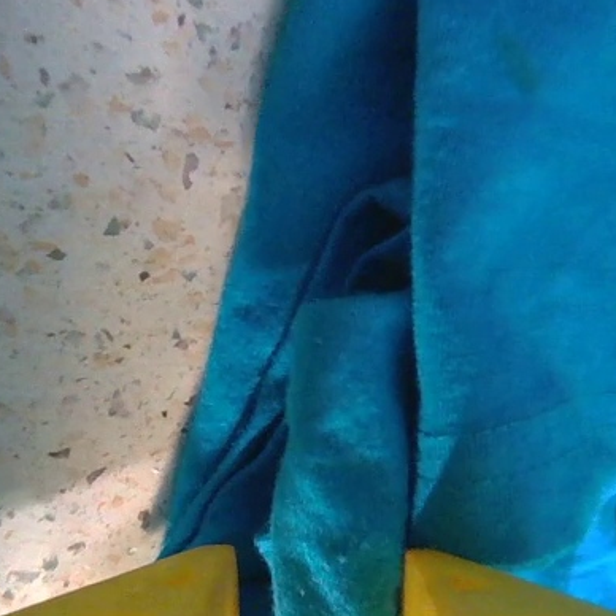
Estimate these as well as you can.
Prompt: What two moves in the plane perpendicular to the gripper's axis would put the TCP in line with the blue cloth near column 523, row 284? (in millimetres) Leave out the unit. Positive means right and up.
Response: (33, 37)

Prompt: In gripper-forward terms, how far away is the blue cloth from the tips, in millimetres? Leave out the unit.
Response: 29

